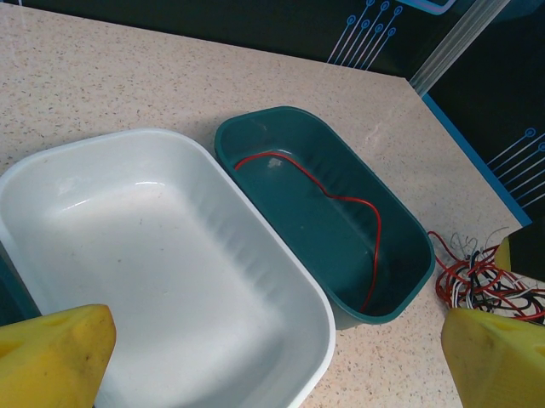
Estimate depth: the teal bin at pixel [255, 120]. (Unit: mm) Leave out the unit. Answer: 367
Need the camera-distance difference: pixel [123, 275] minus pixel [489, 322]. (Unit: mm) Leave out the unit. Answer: 192
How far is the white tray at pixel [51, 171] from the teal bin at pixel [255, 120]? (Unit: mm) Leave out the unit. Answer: 202
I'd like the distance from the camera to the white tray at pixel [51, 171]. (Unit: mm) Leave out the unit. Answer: 247
